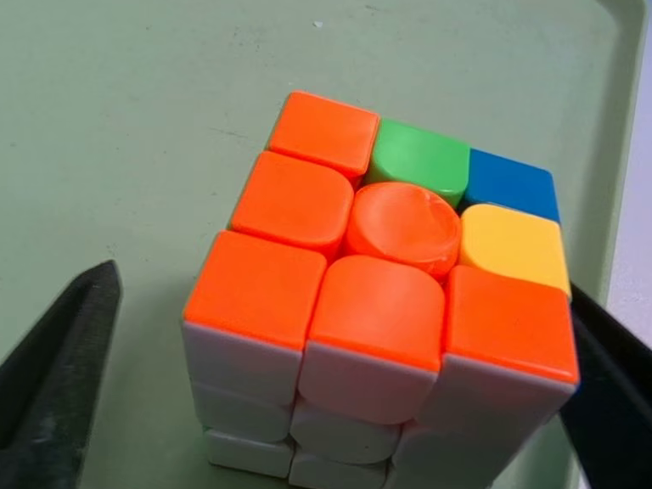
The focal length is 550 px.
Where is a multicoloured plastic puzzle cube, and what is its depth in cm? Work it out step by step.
Position in the image: (382, 354)
Edge pixels: (206, 259), (578, 381)
Size in the image = √((578 − 206)² + (381 − 259)²) = 391 px
Actual size ≈ 5.6 cm
Distance = focal length × actual size ÷ size in the image = 550 × 5.6 ÷ 391 = 7.9 cm
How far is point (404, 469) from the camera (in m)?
0.104
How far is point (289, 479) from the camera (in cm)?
11.8
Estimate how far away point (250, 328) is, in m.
0.078
